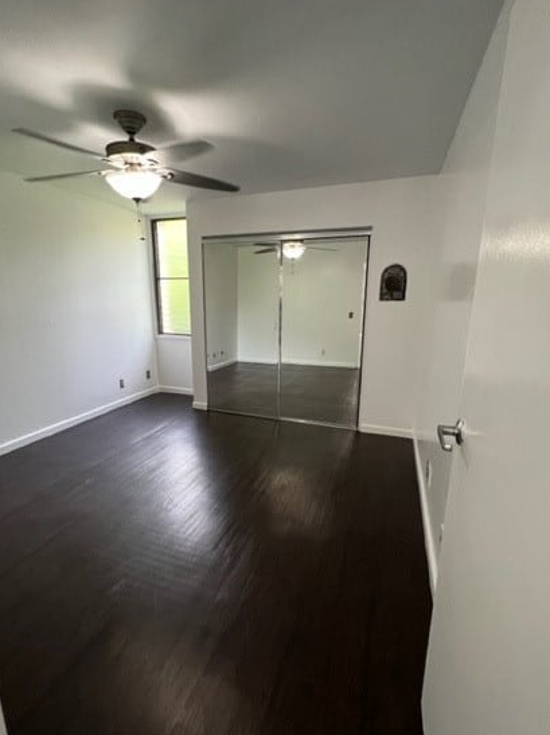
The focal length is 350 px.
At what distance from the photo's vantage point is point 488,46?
5.03 ft

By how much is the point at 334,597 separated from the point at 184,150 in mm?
2916

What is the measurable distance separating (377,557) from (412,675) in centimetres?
62

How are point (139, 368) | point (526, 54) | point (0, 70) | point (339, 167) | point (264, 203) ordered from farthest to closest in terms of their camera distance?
1. point (139, 368)
2. point (264, 203)
3. point (339, 167)
4. point (0, 70)
5. point (526, 54)

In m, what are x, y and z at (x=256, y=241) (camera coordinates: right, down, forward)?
(-0.22, -1.38, 3.89)

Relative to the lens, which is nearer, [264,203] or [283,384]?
[264,203]

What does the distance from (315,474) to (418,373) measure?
1446 mm

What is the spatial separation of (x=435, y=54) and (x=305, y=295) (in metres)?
2.94

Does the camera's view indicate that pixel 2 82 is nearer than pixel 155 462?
Yes

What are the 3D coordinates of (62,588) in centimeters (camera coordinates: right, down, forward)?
(-109, 113, 174)

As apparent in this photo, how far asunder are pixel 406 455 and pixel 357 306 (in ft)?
6.08

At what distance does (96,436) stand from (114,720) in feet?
9.01

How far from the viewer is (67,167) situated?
2911 mm

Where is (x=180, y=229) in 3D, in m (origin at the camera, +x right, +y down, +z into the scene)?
(-1.26, -1.82, 4.63)

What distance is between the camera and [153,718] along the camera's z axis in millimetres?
1200

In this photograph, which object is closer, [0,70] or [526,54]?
[526,54]

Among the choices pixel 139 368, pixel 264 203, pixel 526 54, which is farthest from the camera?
pixel 139 368

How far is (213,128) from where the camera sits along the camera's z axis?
7.38ft

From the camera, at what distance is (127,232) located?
436 centimetres

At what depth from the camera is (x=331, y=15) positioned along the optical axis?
4.49 ft

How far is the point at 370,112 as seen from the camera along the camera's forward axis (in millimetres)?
2093

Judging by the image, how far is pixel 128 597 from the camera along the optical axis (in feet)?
5.57

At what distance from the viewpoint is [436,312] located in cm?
278
